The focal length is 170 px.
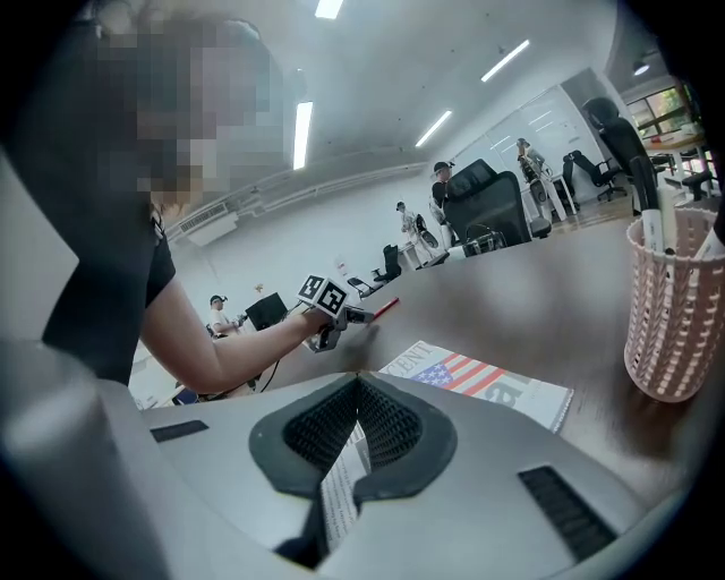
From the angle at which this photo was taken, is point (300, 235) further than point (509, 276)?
Yes

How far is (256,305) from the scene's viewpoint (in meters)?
2.67

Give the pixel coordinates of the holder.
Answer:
[674, 318]

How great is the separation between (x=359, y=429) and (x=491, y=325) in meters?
0.21

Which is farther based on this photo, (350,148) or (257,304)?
(350,148)

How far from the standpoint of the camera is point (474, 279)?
1.204 ft

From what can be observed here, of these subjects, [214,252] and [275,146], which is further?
[214,252]

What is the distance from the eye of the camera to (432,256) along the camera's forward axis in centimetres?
376.7

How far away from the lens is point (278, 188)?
3121 millimetres

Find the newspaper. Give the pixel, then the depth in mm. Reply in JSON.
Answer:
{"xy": [487, 380], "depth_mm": 103}

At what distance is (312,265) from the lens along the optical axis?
3.55 meters

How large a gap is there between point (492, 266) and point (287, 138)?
3.77 meters

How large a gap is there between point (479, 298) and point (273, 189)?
402.5cm

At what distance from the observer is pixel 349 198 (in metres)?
3.99

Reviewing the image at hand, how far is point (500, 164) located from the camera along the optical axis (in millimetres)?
2879

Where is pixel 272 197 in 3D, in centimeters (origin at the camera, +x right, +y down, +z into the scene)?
(-178.9, -183.8, 307.2)

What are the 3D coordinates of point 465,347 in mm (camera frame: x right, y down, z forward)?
(139, 79, 198)

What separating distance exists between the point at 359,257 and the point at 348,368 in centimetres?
369.8

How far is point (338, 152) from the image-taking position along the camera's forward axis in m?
3.69
